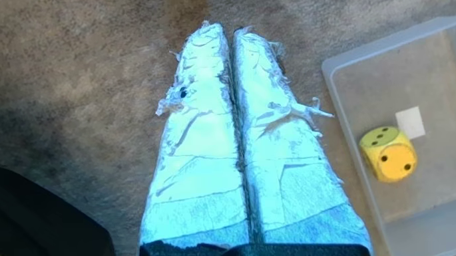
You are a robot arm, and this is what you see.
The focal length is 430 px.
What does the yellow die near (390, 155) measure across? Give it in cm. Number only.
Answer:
5.3
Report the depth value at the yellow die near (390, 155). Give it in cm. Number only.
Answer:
49.1
